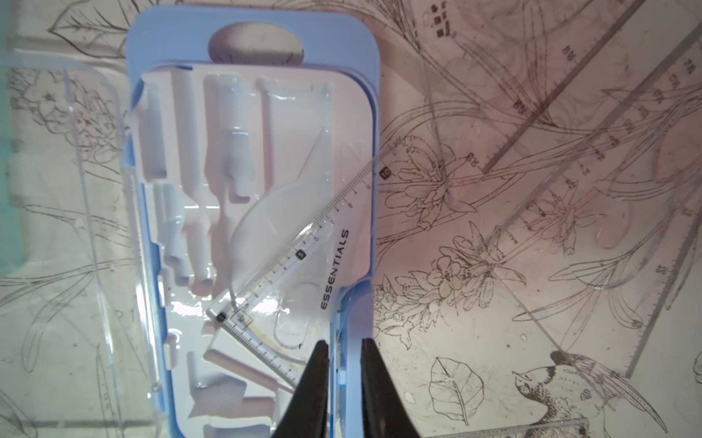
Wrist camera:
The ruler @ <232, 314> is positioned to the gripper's left.
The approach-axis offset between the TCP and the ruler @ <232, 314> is 27 millimeters.
